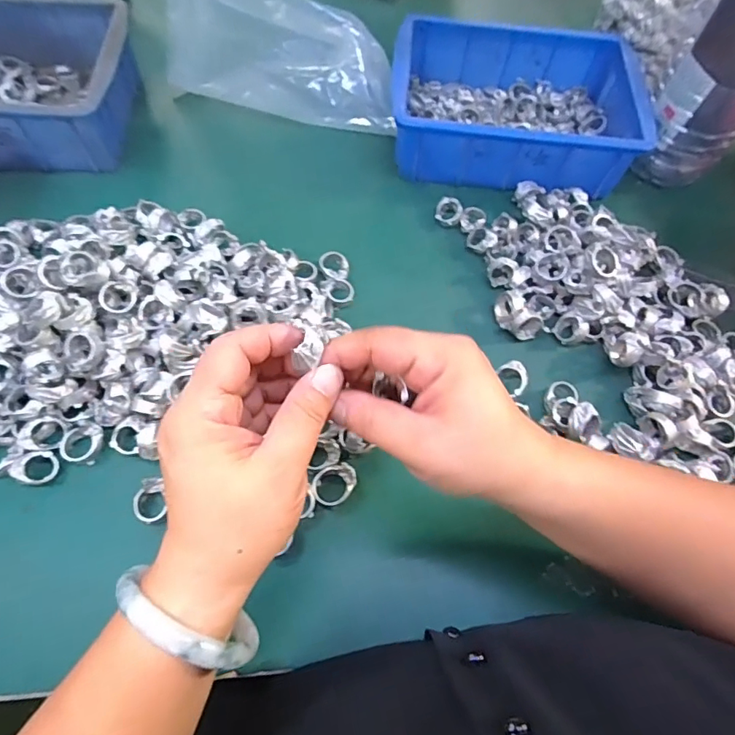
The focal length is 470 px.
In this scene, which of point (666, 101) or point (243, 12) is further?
point (243, 12)

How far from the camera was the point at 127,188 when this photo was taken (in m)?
0.464

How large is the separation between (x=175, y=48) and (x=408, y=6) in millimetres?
316

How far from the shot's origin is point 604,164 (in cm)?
44.1

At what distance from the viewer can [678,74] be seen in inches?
17.31

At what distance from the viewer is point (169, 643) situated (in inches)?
7.26

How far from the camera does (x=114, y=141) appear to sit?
47.1 cm

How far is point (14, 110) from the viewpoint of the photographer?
1.353 feet

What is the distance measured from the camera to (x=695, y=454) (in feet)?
1.185

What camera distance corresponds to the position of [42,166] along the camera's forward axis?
457 millimetres

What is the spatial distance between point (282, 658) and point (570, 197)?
1.526 feet

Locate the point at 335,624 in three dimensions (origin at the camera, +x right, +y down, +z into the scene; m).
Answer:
(-0.021, 0.170, 0.310)

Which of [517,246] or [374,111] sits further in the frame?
[374,111]

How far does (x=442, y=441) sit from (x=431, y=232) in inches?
11.85

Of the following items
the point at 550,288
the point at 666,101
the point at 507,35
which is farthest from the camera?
the point at 507,35

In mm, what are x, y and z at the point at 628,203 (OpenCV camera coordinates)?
(287, -180, 513)

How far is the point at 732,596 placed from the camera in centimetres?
23.6

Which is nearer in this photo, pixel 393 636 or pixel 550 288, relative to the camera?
pixel 393 636

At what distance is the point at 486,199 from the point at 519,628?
1.276 feet

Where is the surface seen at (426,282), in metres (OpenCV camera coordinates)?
(0.056, -0.080, 0.440)

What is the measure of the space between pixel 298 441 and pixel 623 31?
56.9 cm

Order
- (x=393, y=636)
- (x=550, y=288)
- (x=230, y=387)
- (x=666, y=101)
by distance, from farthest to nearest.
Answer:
(x=666, y=101), (x=550, y=288), (x=393, y=636), (x=230, y=387)

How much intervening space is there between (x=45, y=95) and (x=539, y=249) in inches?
21.20
